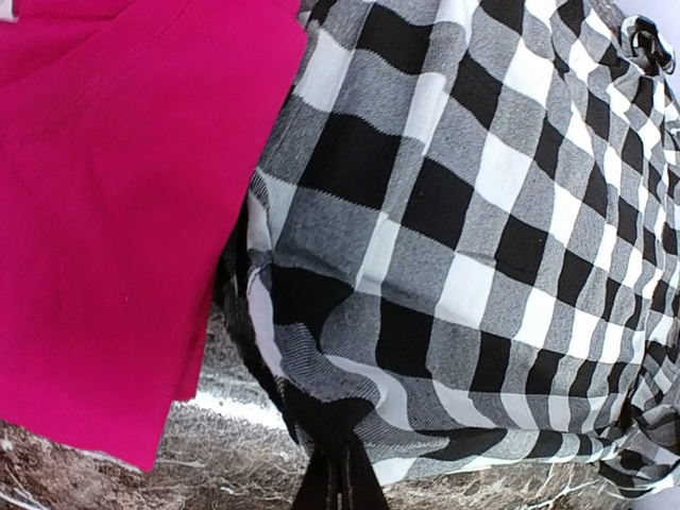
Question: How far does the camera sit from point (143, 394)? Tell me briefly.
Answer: Roughly 11.3 cm.

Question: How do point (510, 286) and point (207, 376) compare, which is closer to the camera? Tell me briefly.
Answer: Pretty sure it's point (207, 376).

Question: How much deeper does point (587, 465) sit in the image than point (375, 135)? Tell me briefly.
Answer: About 14.3 cm further away.

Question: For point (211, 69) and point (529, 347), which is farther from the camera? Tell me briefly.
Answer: Point (529, 347), I'd say.

